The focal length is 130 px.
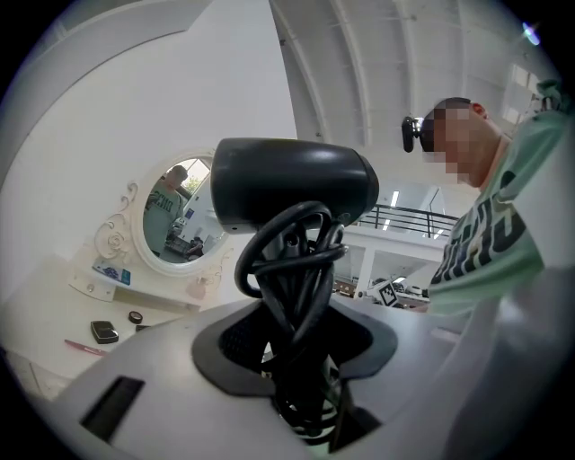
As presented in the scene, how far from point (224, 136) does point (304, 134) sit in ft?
16.483

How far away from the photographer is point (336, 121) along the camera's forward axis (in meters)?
3.773

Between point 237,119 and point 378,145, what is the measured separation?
5.116 m

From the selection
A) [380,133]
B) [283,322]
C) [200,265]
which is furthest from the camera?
[380,133]

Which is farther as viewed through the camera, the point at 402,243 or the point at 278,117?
the point at 402,243

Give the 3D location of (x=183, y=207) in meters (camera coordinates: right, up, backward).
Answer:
(-0.521, 0.110, -0.573)

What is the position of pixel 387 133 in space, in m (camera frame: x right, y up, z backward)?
(3.247, 3.175, -3.293)

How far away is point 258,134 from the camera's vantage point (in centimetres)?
83.2

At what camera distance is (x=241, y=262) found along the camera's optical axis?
0.281 feet

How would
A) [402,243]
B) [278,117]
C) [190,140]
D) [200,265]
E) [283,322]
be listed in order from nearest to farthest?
[283,322]
[190,140]
[200,265]
[278,117]
[402,243]

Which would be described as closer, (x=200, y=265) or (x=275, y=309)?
(x=275, y=309)

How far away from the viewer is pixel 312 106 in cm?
363.0

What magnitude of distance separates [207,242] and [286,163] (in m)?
0.777

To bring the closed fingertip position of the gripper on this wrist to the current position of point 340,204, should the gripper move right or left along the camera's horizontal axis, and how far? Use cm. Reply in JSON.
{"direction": "right", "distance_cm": 3.1}

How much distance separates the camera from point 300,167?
0.089m

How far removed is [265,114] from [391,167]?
206.95 inches

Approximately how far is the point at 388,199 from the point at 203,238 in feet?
21.277

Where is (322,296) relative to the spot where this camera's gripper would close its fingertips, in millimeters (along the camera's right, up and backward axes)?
(14, 10, 29)

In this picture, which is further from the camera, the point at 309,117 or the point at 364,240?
the point at 309,117

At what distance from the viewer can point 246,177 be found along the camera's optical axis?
0.274 ft

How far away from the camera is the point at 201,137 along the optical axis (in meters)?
0.530

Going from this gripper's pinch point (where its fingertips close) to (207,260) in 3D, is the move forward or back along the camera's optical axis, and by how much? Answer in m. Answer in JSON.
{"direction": "forward", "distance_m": 0.561}

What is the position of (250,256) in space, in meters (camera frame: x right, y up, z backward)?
(-0.025, -0.017, -0.085)

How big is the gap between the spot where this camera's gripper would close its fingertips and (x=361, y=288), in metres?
2.957

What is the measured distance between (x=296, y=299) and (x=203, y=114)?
0.884 meters

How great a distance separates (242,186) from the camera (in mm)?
84

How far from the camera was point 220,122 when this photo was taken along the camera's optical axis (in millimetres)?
589
